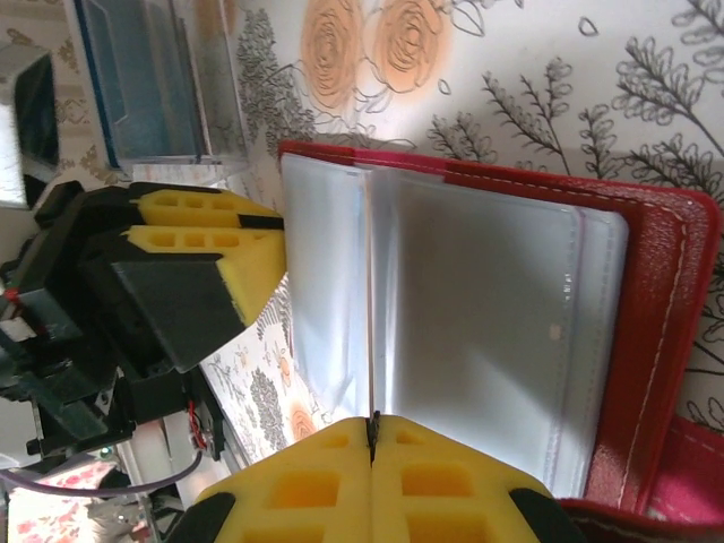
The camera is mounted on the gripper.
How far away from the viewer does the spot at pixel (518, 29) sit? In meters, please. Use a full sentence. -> The spot at pixel (518, 29) lies at roughly 0.092 m from the camera.
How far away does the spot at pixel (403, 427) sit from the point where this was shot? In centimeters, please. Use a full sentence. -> The spot at pixel (403, 427) is at a depth of 8.3 cm.
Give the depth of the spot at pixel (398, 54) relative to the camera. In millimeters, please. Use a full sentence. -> The distance between the lens and the spot at pixel (398, 54) is 123 mm.
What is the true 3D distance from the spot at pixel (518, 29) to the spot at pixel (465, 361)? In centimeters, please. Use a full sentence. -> A straight line from the spot at pixel (518, 29) to the spot at pixel (465, 361) would be 7.9 cm long.
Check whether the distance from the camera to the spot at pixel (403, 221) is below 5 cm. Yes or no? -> no
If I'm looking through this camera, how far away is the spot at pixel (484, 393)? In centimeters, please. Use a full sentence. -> The spot at pixel (484, 393) lies at roughly 11.4 cm from the camera.
